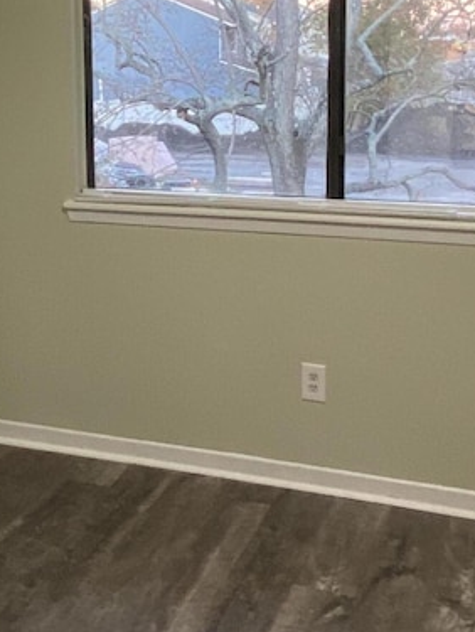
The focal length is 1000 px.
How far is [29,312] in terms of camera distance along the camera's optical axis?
11.7ft

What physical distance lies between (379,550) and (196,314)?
3.06 feet

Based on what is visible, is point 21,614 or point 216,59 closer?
point 21,614

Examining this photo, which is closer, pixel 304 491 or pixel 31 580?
pixel 31 580

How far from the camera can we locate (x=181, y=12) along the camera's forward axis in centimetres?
323

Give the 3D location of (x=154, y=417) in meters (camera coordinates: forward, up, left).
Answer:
(3.53, -0.35, 0.29)

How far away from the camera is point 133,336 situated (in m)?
3.48

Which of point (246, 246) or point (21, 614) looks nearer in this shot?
point (21, 614)

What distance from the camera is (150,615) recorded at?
2.69 m

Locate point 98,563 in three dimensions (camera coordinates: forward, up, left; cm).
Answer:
(292, -70, 40)

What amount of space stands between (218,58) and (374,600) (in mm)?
1696

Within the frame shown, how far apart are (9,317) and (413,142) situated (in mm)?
1562

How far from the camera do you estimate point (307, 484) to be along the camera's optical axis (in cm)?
342

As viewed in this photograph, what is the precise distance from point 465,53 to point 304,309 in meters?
0.94

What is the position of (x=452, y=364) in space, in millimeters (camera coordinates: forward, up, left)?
(3186, -140, -652)

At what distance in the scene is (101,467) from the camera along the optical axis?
11.6 feet

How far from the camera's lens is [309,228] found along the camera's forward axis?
3203 millimetres

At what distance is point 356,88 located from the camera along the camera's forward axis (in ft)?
10.2

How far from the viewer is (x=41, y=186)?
3.43m

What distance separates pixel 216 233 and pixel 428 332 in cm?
74

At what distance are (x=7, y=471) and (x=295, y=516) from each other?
101 cm
